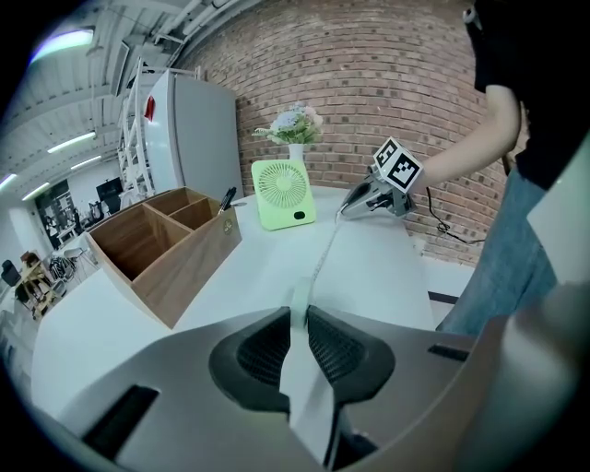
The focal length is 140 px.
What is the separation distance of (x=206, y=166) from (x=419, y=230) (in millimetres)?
1448

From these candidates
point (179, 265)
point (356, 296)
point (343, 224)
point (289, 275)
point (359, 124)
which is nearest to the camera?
point (179, 265)

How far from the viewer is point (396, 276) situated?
7.10 inches

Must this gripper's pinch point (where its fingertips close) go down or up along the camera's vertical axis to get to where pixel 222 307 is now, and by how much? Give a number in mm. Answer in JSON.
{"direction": "down", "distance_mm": 28}

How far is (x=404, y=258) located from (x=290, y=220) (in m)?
0.239

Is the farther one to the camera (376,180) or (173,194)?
(376,180)

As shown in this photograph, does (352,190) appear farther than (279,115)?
No

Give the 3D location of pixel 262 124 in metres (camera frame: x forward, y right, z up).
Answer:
(0.839, -0.256, 0.830)

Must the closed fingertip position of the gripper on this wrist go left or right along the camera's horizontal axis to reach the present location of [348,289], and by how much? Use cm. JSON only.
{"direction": "right", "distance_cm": 5.9}

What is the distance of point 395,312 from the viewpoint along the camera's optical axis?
0.133 meters

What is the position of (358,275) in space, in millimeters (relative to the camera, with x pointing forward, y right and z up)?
(188, 88, -53)

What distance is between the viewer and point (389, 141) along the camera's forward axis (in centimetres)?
21.6

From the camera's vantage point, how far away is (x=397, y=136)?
1.869ft

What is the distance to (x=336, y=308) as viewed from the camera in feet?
0.477

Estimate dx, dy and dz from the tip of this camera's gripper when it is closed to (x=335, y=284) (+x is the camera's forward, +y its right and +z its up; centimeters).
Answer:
(6.6, 4.2, -0.8)

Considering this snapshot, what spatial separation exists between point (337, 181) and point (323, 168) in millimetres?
128

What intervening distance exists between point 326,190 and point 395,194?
1.586ft

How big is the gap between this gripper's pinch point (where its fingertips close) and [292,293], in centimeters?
5.9

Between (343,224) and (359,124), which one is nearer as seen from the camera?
(343,224)

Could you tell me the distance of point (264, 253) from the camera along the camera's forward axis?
23.3 cm

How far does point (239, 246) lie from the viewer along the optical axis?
0.253m

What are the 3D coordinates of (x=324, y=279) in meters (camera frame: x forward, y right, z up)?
(0.184, 0.036, -0.057)

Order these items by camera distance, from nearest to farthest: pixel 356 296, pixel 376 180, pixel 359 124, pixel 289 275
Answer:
1. pixel 356 296
2. pixel 289 275
3. pixel 376 180
4. pixel 359 124

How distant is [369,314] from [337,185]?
86.0cm

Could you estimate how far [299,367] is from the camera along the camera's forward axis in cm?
9.4

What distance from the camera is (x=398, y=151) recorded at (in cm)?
18.9

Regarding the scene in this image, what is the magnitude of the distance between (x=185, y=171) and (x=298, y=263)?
0.886 meters
